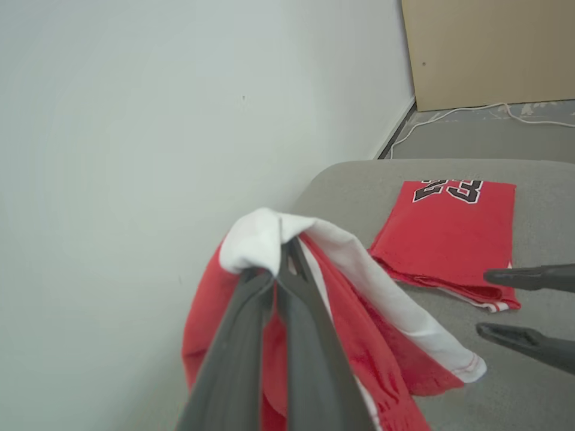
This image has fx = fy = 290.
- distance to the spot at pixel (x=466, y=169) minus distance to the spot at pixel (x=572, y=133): -41.8 cm.
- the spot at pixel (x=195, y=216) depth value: 57.4 cm.
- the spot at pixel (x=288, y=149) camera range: 75.5 cm.
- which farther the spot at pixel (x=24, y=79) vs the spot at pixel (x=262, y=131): The spot at pixel (x=262, y=131).
